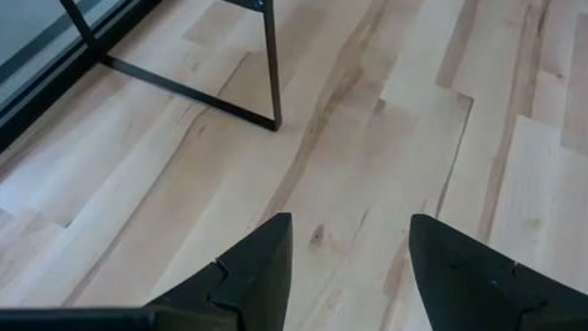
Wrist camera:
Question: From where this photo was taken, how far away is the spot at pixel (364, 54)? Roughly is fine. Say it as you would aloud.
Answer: Forty-one centimetres.

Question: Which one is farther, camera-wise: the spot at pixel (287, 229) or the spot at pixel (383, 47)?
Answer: The spot at pixel (383, 47).

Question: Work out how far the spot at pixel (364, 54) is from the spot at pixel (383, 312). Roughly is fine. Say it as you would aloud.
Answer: Twenty-six centimetres.

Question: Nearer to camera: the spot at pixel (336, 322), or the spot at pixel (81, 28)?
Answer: The spot at pixel (336, 322).

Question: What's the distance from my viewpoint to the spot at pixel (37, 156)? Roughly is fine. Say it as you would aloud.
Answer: Thirty-four centimetres.

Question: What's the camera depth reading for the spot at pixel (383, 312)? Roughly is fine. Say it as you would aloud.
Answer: Twenty-eight centimetres.

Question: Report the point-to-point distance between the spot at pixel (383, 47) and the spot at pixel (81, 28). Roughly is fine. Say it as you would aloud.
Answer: Thirty centimetres.

